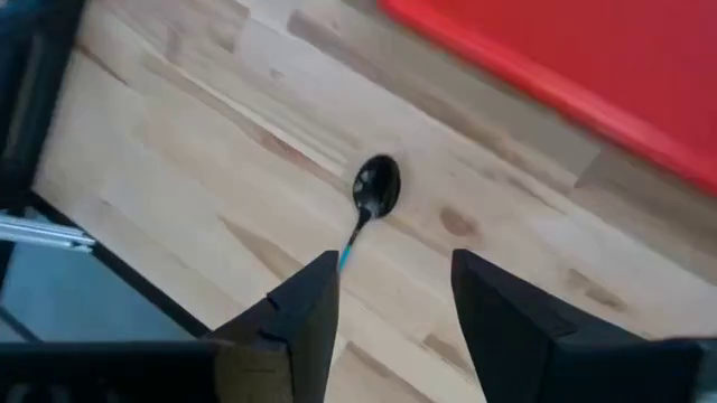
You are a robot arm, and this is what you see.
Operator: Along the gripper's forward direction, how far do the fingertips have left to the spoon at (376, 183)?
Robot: 7.8 inches
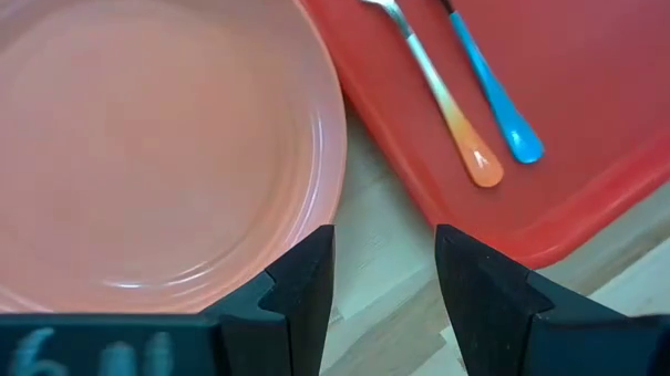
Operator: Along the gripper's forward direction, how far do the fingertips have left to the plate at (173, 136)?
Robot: 4.6 inches
